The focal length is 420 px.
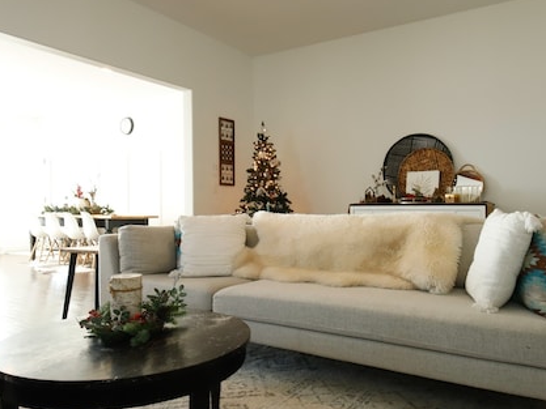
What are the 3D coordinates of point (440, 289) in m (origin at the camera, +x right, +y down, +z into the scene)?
(0.84, 0.43, 2.02)

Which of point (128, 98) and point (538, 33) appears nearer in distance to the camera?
point (538, 33)

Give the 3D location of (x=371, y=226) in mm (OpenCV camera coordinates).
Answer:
(584, 133, 2430)

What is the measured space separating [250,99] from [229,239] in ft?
12.6

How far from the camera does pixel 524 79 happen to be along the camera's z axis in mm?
4267

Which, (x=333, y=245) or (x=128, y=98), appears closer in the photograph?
(x=333, y=245)

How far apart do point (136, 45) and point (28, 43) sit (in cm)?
111

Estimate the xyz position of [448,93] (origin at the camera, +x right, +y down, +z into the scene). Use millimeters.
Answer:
(2021, -1274, 4722)

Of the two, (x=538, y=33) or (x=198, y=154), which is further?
(x=198, y=154)

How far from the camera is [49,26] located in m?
3.91

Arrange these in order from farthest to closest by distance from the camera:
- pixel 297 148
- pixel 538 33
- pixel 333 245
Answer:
pixel 297 148 → pixel 538 33 → pixel 333 245

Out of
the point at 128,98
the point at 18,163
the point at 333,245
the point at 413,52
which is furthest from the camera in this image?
the point at 18,163

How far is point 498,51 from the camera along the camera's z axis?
14.5 feet

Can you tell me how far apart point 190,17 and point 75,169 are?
5493 mm

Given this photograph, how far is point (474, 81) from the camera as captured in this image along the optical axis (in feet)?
15.0

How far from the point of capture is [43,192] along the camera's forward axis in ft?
31.3

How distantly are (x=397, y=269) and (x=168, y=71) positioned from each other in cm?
381

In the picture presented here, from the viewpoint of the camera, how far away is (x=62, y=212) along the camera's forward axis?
681 cm

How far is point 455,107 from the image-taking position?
468cm

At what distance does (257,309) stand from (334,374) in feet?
1.76

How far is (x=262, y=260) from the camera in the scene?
274cm

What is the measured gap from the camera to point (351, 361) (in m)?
1.88

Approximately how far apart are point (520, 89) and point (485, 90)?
1.14 ft
